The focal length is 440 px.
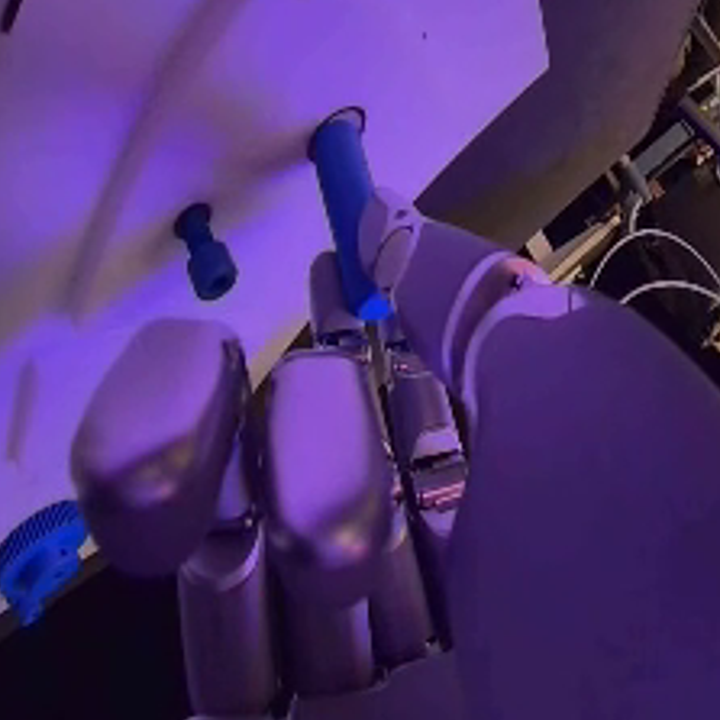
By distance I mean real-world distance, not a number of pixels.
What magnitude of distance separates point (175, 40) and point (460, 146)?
165 millimetres

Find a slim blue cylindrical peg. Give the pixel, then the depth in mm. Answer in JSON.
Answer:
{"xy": [343, 188], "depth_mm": 126}

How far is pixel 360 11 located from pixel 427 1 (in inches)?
1.07

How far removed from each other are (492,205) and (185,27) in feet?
0.970

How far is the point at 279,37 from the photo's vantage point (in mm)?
100

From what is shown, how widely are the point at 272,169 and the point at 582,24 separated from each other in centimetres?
17.0

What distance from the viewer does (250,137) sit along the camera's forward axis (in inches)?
4.76

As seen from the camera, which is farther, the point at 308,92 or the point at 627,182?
the point at 627,182

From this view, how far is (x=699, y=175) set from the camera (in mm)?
1042

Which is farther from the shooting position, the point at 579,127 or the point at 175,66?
the point at 579,127

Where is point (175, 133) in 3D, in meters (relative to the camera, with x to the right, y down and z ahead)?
(-0.048, -0.044, 0.103)

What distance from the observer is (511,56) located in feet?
0.568

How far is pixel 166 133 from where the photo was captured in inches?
3.98

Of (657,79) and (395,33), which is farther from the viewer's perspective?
(657,79)

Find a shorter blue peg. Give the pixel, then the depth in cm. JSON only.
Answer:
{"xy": [205, 246], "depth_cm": 12.5}

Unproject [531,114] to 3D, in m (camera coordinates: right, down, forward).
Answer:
(0.098, -0.124, 0.239)

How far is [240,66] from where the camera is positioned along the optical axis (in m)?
0.100

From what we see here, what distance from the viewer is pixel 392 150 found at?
17.9cm

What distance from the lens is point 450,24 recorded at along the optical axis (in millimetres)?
136
